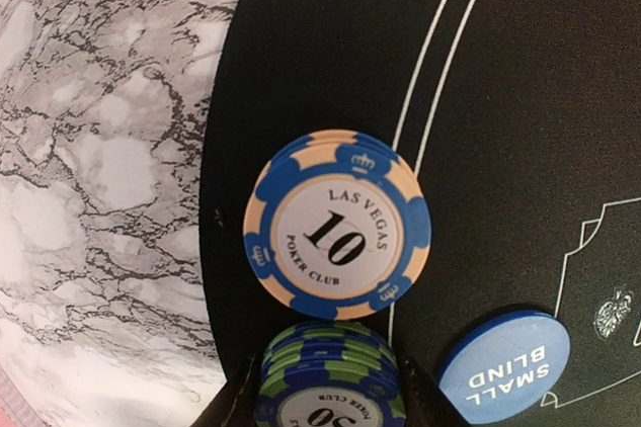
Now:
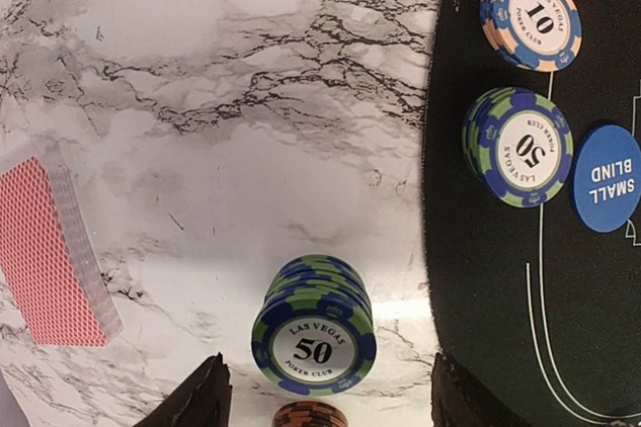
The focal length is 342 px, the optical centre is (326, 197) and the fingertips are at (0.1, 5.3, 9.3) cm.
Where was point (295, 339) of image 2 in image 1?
out of view
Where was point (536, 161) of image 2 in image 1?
out of view
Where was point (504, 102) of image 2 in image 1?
[278, 379]
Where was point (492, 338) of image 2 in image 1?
out of view
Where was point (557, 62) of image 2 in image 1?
[374, 302]
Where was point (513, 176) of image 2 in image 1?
out of view
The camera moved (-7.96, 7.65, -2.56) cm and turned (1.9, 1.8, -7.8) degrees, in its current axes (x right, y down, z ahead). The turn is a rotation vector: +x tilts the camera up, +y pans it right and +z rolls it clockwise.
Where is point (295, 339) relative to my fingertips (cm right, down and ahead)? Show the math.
Same point in image 1: out of view, so can't triangulate
Depth ≈ 9.9 cm
Right of the camera ≈ -1.0 cm
Down from the camera ≈ 4.4 cm
From the fingertips = (right, down, depth) - fingertips = (-1.0, 4.4, 9.9) - (0.1, 5.3, 9.3) = (-1.1, -0.9, 0.6) cm
Would closing now pinch that exact spot? maybe
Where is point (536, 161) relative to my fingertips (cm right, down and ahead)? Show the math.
Same point in image 1: out of view, so can't triangulate
Depth ≈ 10.3 cm
Right of the camera ≈ 7.3 cm
Down from the camera ≈ -1.2 cm
From the fingertips = (right, down, depth) - fingertips = (7.3, -1.2, 10.3) - (0.1, 5.3, 9.3) = (7.2, -6.5, 1.0) cm
Would closing now pinch that exact spot? no
